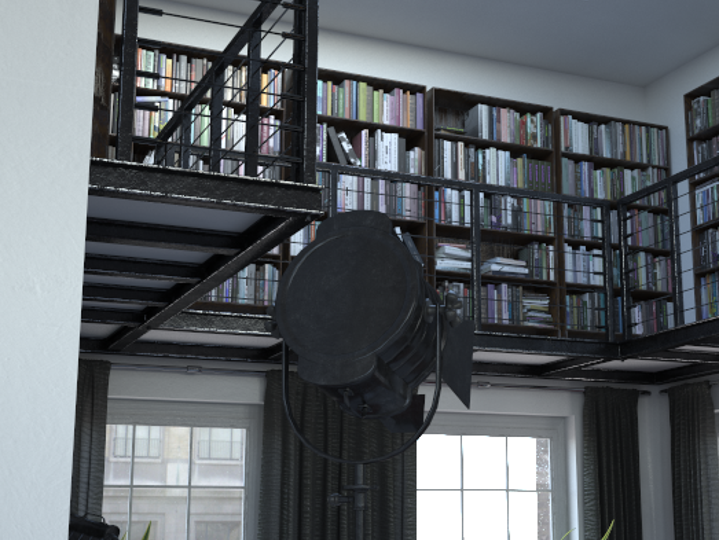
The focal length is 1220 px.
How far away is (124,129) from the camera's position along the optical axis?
3643 mm

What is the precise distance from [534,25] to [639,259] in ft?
5.44

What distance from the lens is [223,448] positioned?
22.8 ft

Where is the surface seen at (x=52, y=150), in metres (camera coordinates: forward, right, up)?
(2.06, -0.51, 0.20)

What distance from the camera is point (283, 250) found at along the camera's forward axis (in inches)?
274

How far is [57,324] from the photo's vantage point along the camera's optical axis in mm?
2008

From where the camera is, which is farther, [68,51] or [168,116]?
[168,116]

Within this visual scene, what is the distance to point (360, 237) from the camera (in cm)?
247

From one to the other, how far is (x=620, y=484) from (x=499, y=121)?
241 cm

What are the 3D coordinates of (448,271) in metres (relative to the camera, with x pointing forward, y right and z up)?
(7.22, 0.53, -0.01)

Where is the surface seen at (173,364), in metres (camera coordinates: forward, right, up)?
(6.79, -1.02, -0.52)

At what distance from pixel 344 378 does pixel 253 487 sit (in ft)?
15.6

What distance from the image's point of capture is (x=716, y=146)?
23.7 feet

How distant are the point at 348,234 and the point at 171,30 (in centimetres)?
500

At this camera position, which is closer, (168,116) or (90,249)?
(90,249)

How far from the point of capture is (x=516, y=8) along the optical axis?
23.7 feet

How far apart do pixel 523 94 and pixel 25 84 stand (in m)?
6.24

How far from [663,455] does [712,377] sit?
0.71 metres

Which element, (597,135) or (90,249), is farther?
(597,135)

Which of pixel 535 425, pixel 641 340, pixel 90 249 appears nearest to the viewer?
pixel 90 249

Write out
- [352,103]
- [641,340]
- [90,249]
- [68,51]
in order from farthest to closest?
[352,103], [641,340], [90,249], [68,51]

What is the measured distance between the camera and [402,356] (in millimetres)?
2422

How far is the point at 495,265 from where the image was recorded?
24.3 feet
